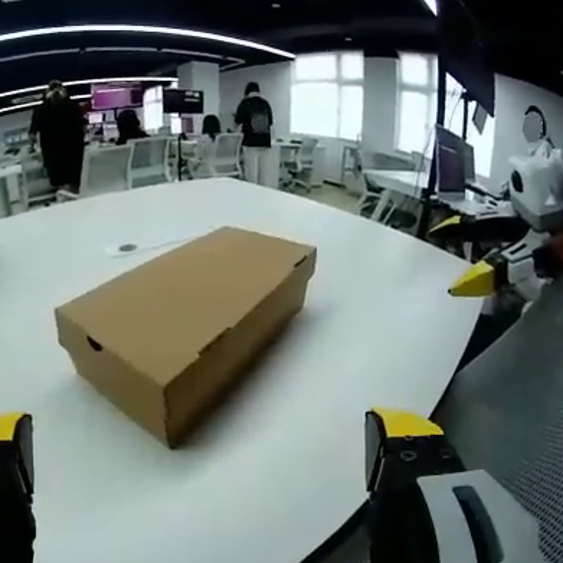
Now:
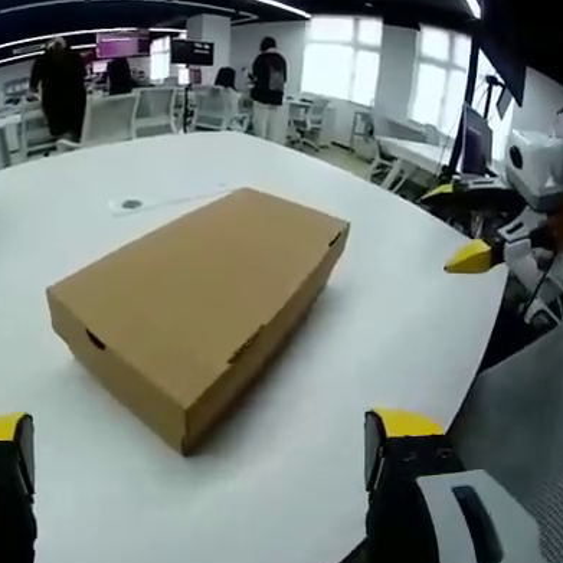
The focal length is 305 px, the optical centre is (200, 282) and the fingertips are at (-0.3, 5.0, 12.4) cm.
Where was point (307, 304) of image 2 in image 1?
[281, 318]
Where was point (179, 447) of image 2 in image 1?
[166, 439]
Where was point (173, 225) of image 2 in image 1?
[161, 257]
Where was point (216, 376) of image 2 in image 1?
[190, 363]
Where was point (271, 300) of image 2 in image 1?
[239, 308]
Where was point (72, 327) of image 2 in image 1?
[75, 337]
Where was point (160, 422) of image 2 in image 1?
[149, 414]
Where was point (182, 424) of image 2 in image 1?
[162, 405]
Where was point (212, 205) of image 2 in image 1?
[195, 241]
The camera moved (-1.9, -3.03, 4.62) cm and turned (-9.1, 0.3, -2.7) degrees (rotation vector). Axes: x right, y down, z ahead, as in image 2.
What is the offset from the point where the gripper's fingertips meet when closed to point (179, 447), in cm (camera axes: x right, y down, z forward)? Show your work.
Same point in image 1: (166, 439)
Lens distortion: significant, but it mostly cancels in the depth
With the camera's turn undone = (166, 439) rotated by (9.1, -0.3, 2.7) degrees = (161, 380)
Shift in y = 380 - 447 = -67 px
Pixels from centre = 380 - 282 = 98 px
Depth = (focal length * move down - pixels from centre * move ahead) / shift = (305 * (-3.03) - 98 * 4.62) / (-67) = (-924.15 - 452.76) / (-67) = -1376.91 / (-67) = 20.6 cm
Right of the camera ~ -1.6 cm
Down from the camera ~ 12.5 cm
Offset = (right, down, depth) - fingertips = (-1.6, 12.5, 20.6) - (-0.3, 5.0, 12.4) = (-1.3, 7.5, 8.2) cm
Between the fingers? no
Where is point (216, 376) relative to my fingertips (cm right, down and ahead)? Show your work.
Same point in image 1: (190, 363)
Lens distortion: small
With the camera's turn undone = (190, 363) rotated by (9.1, -0.3, 2.7) degrees = (186, 312)
Shift in y = 312 - 376 = -64 px
Pixels from centre = 312 - 282 = 30 px
Depth = (focal length * move down - pixels from centre * move ahead) / shift = (305 * (-3.03) - 30 * 4.62) / (-64) = (-924.15 - 138.6) / (-64) = -1062.75 / (-64) = 16.6 cm
Right of the camera ~ 0.9 cm
Down from the camera ~ 5.3 cm
Offset = (right, down, depth) - fingertips = (0.9, 5.3, 16.6) - (-0.3, 5.0, 12.4) = (1.2, 0.3, 4.2) cm
Between the fingers? no
